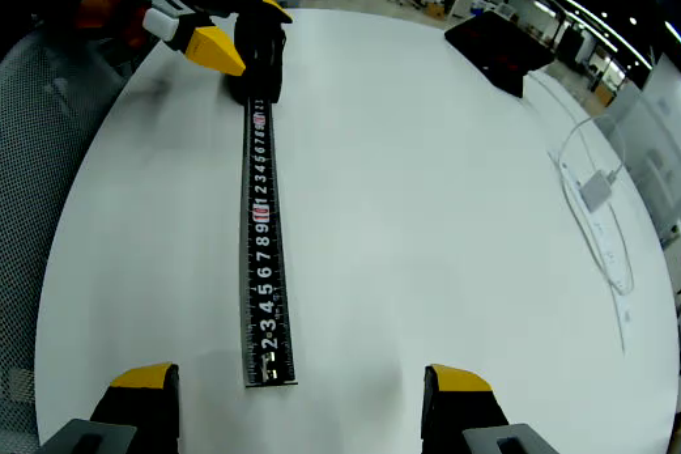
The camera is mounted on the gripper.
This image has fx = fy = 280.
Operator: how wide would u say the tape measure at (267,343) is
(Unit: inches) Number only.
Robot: 1.0
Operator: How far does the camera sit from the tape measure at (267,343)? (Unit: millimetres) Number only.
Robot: 134
